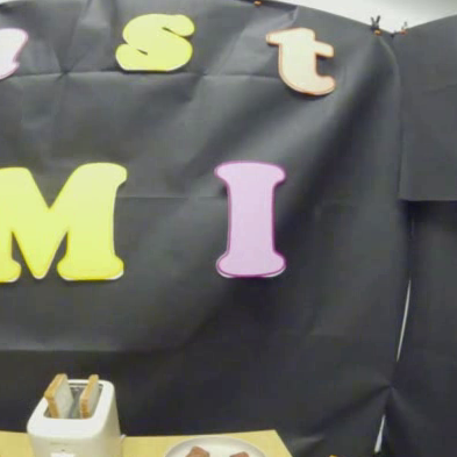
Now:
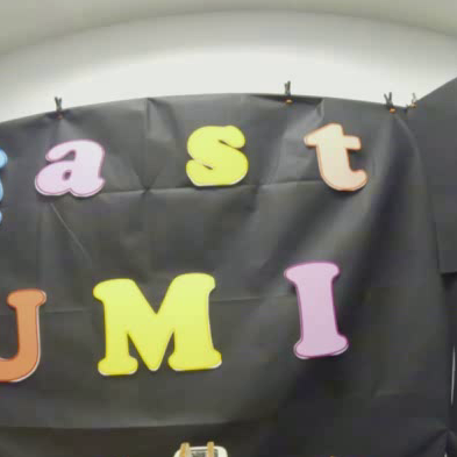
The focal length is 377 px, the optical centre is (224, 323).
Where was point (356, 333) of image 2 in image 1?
[296, 254]
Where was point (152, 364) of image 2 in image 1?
[38, 271]
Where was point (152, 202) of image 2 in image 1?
[68, 86]
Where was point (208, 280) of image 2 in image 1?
[119, 172]
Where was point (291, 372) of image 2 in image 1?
[209, 293]
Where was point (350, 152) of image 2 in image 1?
[319, 58]
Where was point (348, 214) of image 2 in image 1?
[306, 119]
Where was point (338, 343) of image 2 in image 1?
[273, 263]
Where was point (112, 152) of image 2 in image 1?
[36, 38]
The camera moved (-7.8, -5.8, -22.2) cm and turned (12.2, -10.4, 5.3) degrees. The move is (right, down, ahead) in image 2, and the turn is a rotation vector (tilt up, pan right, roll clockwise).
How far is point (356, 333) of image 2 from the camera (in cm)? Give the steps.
Same point in image 1: (296, 254)
Lens distortion: too large to triangulate
Depth ~ 117.1 cm
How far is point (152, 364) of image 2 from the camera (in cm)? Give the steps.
Same point in image 1: (38, 271)
Lens distortion: too large to triangulate
Depth ~ 113.9 cm
